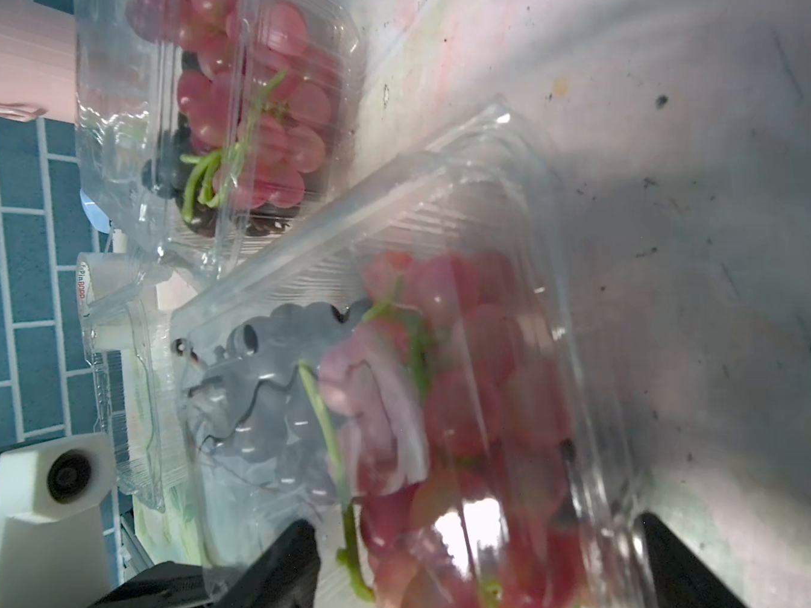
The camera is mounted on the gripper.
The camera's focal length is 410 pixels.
The distance from the fingertips to the container at (213, 37) is 18.6 cm.
